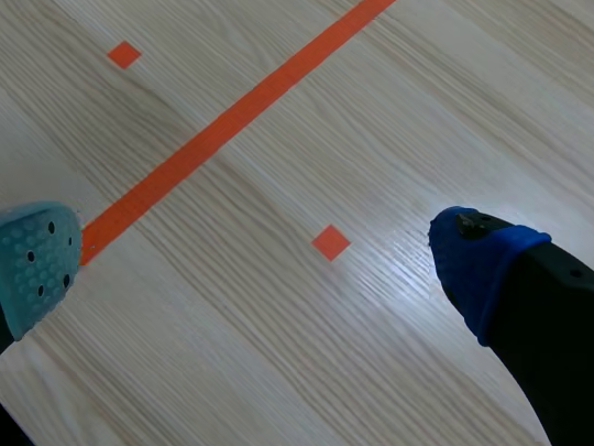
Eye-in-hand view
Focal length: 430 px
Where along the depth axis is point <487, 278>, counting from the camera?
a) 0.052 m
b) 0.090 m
b)
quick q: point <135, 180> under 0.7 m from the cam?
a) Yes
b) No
a)
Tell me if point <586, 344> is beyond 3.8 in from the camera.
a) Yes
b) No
b)
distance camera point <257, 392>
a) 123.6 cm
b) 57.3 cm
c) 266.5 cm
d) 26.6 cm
d)
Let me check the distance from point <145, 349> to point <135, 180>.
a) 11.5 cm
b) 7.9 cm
a)
